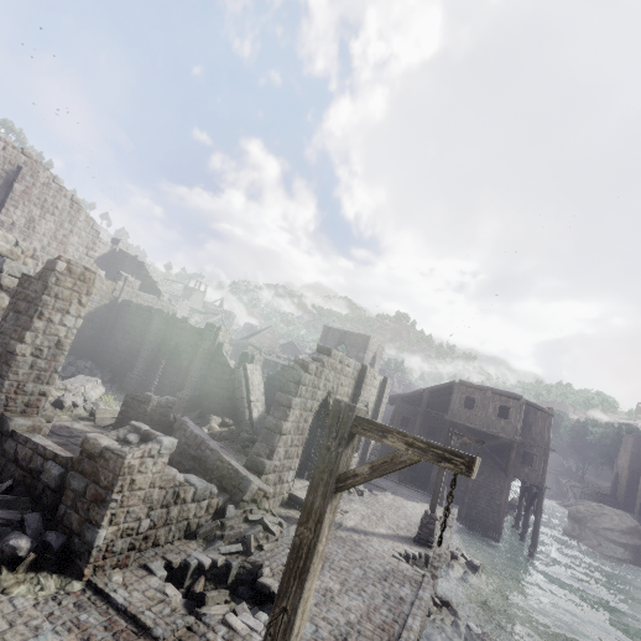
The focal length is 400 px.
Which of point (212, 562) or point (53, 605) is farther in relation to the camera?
point (212, 562)

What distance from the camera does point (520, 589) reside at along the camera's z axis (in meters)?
21.1

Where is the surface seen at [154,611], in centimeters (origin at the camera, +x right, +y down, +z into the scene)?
(-306, 535, 732)

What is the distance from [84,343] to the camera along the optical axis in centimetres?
2811

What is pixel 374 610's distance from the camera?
33.5 feet

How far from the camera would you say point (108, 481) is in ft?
25.8

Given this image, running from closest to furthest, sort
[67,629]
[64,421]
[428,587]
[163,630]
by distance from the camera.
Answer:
[67,629], [163,630], [428,587], [64,421]

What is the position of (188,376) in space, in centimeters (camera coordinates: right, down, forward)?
(-839, 359, 2496)

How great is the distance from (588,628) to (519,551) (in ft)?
30.8

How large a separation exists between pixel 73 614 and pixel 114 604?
0.70 metres

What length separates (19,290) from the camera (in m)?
10.6

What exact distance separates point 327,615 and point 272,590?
53.7 inches

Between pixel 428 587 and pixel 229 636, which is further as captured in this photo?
pixel 428 587

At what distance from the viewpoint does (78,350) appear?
27817 mm

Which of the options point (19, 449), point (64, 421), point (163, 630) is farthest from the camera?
point (64, 421)

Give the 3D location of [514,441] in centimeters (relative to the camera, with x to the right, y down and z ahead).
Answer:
(1363, 853, 2869)

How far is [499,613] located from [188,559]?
14.7m

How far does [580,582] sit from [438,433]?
12.7 m

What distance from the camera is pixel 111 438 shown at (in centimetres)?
878

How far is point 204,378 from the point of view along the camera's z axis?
2504cm

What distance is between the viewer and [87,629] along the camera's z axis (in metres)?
6.54

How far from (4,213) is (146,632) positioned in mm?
23834

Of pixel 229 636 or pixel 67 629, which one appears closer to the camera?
pixel 67 629
